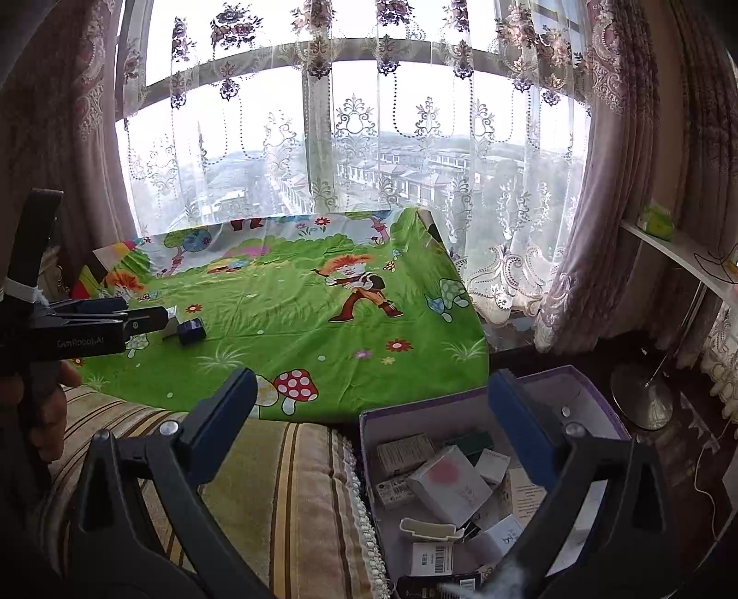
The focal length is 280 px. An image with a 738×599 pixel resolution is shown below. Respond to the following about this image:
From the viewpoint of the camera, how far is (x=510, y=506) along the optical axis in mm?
219

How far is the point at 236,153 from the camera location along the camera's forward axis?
698 mm

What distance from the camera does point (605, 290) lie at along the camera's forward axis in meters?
0.84

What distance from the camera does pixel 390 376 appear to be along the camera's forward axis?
341 millimetres

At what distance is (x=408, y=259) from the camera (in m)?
0.56

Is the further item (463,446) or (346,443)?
(463,446)

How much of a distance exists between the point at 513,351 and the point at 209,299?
1.14 metres

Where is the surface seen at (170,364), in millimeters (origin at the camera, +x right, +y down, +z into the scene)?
(-314, 121, 345)

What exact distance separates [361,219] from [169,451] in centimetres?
78.0

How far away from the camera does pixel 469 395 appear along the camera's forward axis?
0.999 ft

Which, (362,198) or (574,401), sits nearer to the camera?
(574,401)

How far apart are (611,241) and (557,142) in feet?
1.30

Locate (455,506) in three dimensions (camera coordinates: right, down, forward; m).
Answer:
(0.090, 0.243, 0.234)

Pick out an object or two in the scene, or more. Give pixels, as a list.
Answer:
- purple box (600, 391)

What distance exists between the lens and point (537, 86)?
61.6 centimetres

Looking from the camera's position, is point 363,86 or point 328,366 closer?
point 328,366

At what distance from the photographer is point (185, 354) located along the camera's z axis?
1.202 ft

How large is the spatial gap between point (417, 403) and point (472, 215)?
2.411 ft
